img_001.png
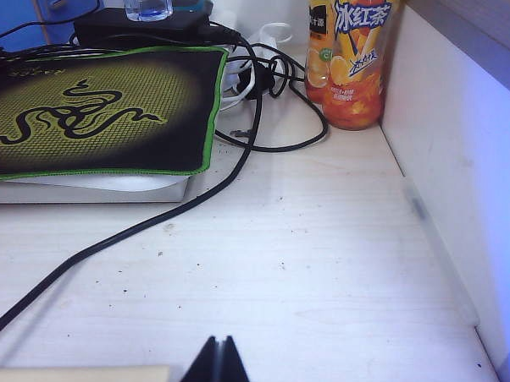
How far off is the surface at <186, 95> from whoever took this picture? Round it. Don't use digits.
Thirty-six centimetres.
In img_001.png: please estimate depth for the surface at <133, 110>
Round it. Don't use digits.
Thirty-five centimetres.
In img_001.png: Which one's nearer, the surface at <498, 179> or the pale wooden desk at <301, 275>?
The surface at <498, 179>.
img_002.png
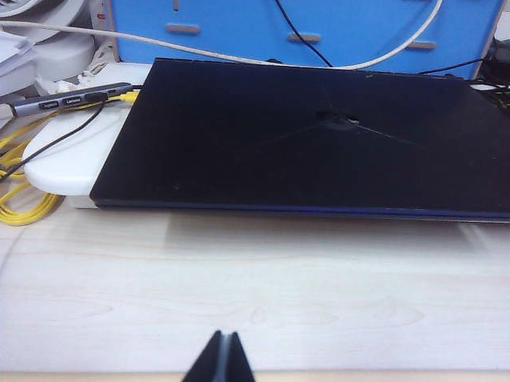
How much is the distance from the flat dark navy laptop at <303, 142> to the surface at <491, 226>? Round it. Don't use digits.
Eighteen centimetres.
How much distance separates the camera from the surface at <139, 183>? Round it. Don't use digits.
Twenty-four centimetres.
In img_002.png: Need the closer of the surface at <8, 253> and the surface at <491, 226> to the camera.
The surface at <8, 253>.
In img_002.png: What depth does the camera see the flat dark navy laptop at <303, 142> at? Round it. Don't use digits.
Twenty-nine centimetres.
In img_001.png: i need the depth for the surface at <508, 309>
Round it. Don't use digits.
Twenty-one centimetres.
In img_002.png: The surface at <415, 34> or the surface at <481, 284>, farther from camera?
The surface at <415, 34>.
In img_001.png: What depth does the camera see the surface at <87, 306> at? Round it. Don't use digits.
Twenty-seven centimetres.
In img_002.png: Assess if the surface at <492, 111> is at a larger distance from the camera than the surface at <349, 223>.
Yes.
